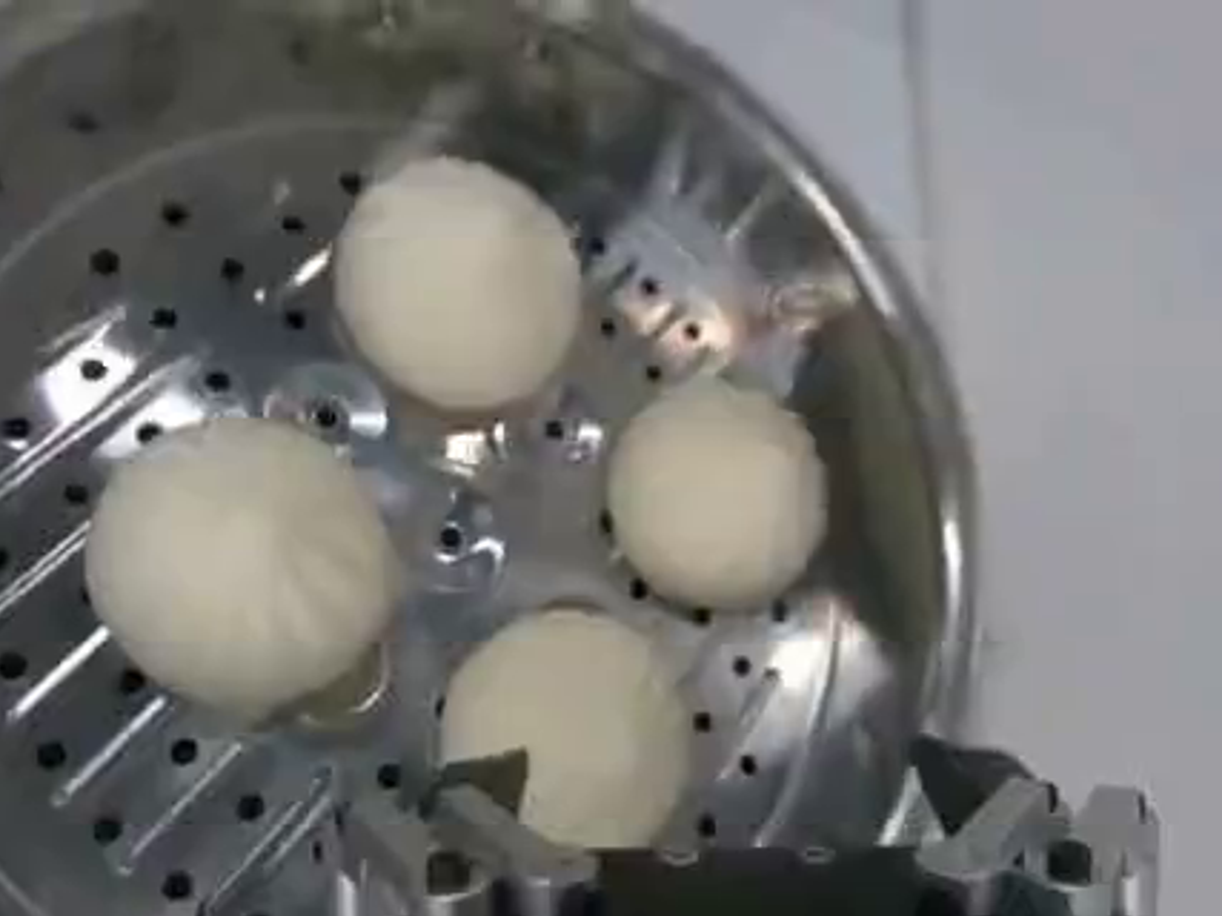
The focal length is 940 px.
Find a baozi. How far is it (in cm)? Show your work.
Pixel: (456, 279)
Edge pixels: (343, 227), (573, 342)
Size in pixels = sqrt((573 - 343)^2 + (342 - 227)^2) = 257 px
Real size: about 7.2 cm
Depth = focal length * real size / size in pixels = 940 * 7.2 / 257 = 26.3 cm
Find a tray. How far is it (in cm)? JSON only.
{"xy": [47, 373], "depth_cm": 25.4}
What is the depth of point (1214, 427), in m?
0.446
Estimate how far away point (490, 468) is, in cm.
30.1
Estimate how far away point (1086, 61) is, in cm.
51.4
